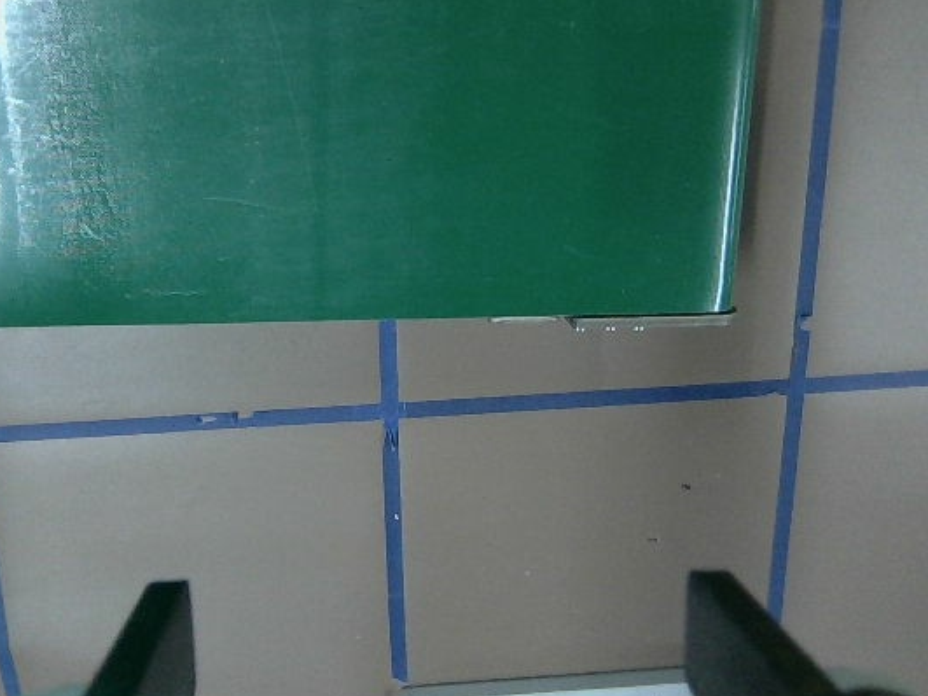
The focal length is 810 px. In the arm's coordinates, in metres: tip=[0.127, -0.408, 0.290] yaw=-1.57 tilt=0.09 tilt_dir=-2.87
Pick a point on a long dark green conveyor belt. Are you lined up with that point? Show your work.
Long dark green conveyor belt: at (430, 147)
Going straight down, the gripper lands at: (382, 297)
Offset right in the picture ≈ 0.020 m
Offset up in the picture ≈ 0.083 m
Picture right, in the arm's axes = (cos(yaw), sin(yaw)) = (cos(-1.57), sin(-1.57)) = (0.001, -1.000)
Picture up, in the arm's axes = (-sin(yaw), cos(yaw)) = (1.000, 0.001)
Move = offset right · picture right + offset up · picture up = 0.020 · (0.001, -1.000) + 0.083 · (1.000, 0.001) = (0.083, -0.020) m
Target = tip + move = (0.127, -0.408) + (0.083, -0.020) = (0.210, -0.428) m
Distance to move = √(0.083² + (-0.020)²) = 0.085 m
Lined up (within 0.02 m)? 0.085 ≥ 0.02, so no
